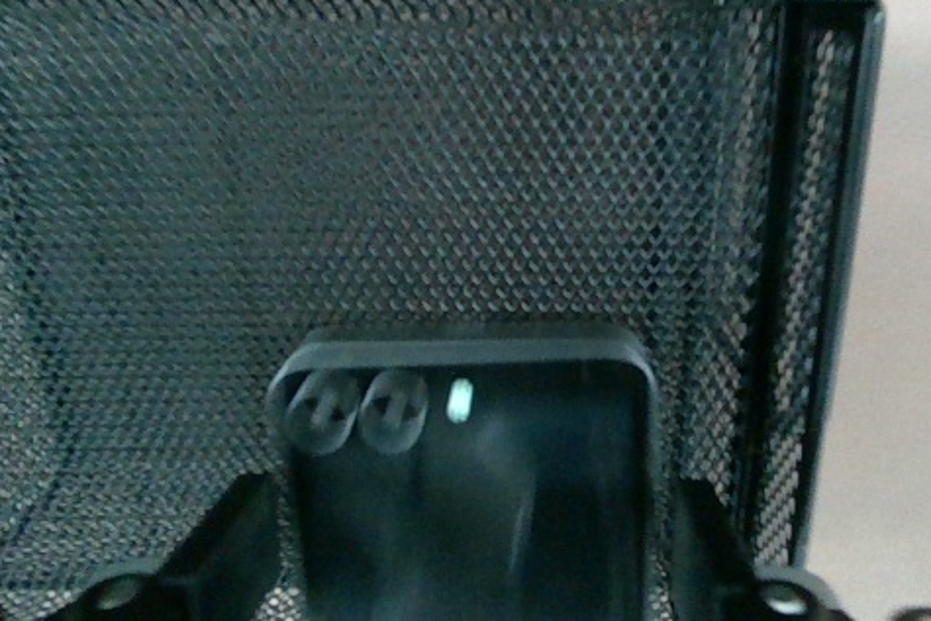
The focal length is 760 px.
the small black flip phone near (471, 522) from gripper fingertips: 23 millimeters
